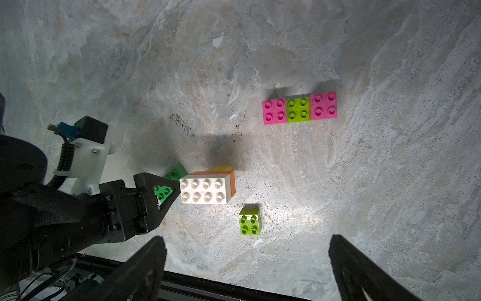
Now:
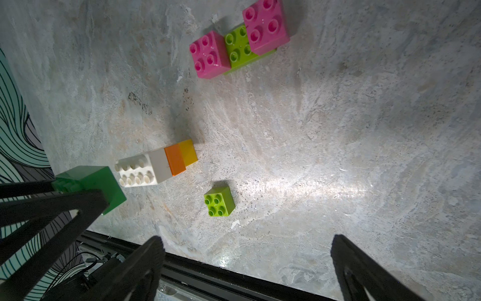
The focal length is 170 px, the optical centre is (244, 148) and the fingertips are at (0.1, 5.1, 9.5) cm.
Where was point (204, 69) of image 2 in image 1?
[270, 121]
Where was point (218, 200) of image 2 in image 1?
[254, 220]
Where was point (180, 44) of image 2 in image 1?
[241, 91]
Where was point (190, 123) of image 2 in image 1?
[234, 152]
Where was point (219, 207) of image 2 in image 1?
[252, 227]
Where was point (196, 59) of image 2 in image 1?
[266, 112]
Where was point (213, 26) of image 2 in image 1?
[275, 89]
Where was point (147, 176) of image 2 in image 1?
[220, 196]
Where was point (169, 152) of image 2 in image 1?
[231, 177]
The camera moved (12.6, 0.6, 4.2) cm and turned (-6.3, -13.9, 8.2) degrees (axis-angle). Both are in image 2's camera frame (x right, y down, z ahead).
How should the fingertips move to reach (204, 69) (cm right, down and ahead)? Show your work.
In image 1: (270, 121)
Lens distortion: small
Corrected for the turn = (270, 121) rotated by (6.3, 13.9, -8.2) degrees = (310, 92)
Parallax in x = 310 - 204 = 106 px
Pixels from centre = 310 - 244 = 66 px
Depth = (focal length * move right - pixels from centre * move ahead) / parallax = (170 * 12.6 - 66 * 4.2) / 106 = (2142 - 277.2) / 106 = 1864.8 / 106 = 17.6 cm
Right of the camera ≈ -4.2 cm
Down from the camera ≈ -7.6 cm
Offset = (right, down, depth) - fingertips = (-4.2, -7.6, 17.6) - (0.1, 5.1, 9.5) = (-4.3, -12.7, 8.1) cm
If I closed now, would that point be between the fingertips? no
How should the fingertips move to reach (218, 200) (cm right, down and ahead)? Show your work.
In image 1: (254, 220)
Lens distortion: small
Corrected for the turn = (254, 220) rotated by (6.3, 13.9, -8.2) degrees = (305, 197)
Parallax in x = 305 - 218 = 87 px
Pixels from centre = 305 - 244 = 61 px
Depth = (focal length * move right - pixels from centre * move ahead) / parallax = (170 * 12.6 - 61 * 4.2) / 87 = (2142 - 256.2) / 87 = 1885.8 / 87 = 21.7 cm
Right of the camera ≈ -3.4 cm
Down from the camera ≈ 6.2 cm
Offset = (right, down, depth) - fingertips = (-3.4, 6.2, 21.7) - (0.1, 5.1, 9.5) = (-3.5, 1.1, 12.2) cm
If I closed now, would that point be between the fingertips? no
